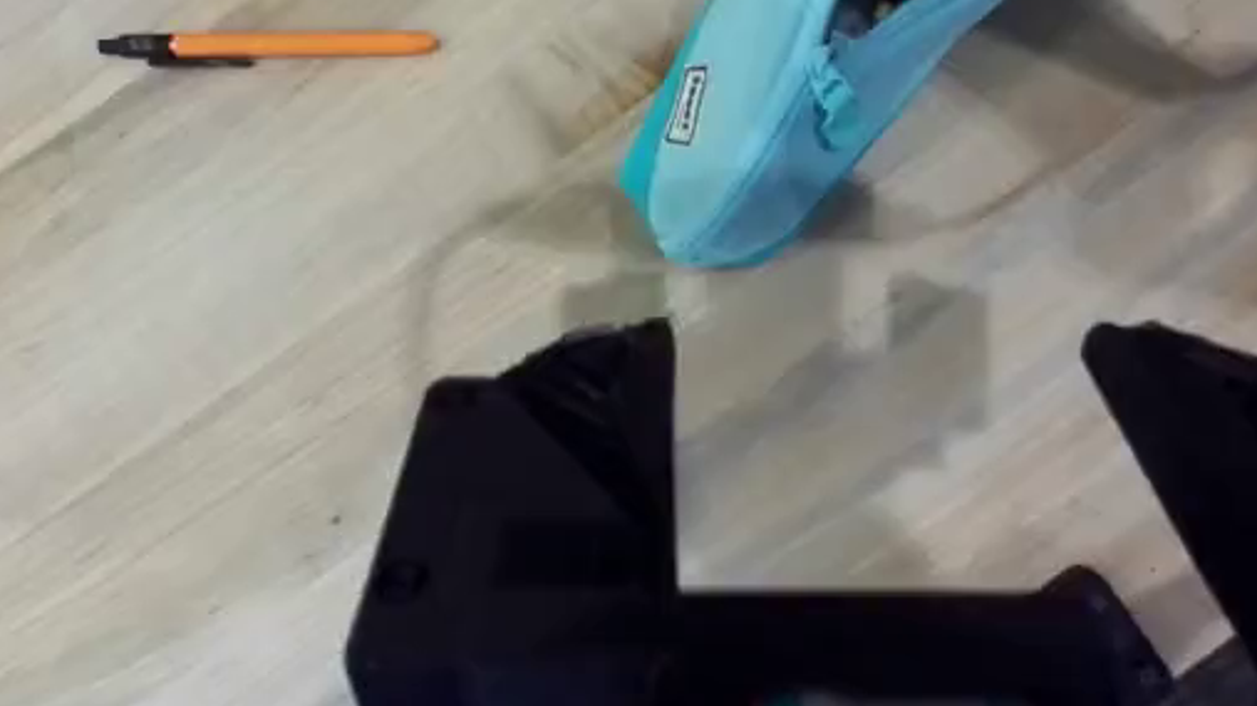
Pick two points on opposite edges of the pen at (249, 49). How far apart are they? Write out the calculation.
Physical size: about 14.4 cm
Opposite edges: (100, 49), (432, 49)
Size in pixels = 432 - 100 = 332 px
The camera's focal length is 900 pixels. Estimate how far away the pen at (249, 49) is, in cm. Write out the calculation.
Distance = focal length * physical size / size in pixels = 900 * 14.4 / 332 = 39.0 cm
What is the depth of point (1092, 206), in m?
0.413
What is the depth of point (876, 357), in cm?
41.1
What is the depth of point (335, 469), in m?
0.405
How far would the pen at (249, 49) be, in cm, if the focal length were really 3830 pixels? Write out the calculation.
Distance = focal length * physical size / size in pixels = 3830 * 14.4 / 332 = 166.1 cm
